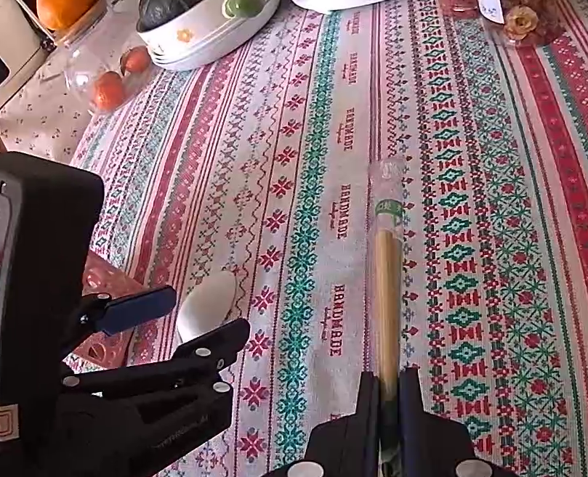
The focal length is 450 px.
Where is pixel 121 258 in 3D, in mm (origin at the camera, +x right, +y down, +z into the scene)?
(-150, 15, 366)

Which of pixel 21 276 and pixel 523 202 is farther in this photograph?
pixel 523 202

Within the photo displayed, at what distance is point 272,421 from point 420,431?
0.506 ft

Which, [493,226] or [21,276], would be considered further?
[493,226]

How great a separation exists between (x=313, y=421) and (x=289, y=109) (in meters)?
0.241

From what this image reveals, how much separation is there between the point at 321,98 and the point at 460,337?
22.2 centimetres

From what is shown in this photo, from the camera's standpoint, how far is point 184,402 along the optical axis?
161mm

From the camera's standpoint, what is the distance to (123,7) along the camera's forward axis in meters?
0.491

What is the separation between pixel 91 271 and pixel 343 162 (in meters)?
0.185

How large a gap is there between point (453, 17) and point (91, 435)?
0.377 metres

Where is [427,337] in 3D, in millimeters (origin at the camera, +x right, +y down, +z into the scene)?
(63, 47, 204)

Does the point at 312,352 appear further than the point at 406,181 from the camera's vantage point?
No

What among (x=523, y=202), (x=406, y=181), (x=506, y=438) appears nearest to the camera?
(x=506, y=438)

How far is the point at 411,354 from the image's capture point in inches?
8.02

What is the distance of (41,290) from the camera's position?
112mm

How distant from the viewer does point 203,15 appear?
1.329 feet

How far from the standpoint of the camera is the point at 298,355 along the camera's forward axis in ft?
0.775

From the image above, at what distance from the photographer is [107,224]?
0.399 meters

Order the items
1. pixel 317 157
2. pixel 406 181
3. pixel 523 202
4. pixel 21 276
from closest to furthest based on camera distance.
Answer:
pixel 21 276 → pixel 523 202 → pixel 406 181 → pixel 317 157

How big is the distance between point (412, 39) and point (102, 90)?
394 mm

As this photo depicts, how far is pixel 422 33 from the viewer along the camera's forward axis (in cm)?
33.2

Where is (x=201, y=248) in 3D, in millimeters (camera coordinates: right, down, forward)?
(-67, 7, 319)

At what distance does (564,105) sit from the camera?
0.233m
